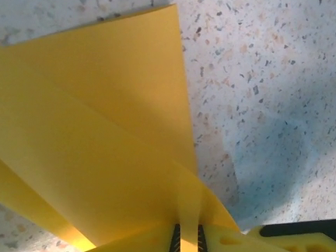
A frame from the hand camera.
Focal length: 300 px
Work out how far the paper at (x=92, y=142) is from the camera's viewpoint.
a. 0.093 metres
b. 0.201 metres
a.
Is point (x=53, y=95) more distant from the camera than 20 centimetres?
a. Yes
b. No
b.
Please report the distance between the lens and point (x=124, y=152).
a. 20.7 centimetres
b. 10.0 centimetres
b.
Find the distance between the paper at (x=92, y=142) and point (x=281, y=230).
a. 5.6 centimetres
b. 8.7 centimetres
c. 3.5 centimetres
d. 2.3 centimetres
b.
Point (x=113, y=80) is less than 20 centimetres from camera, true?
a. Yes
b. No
a.
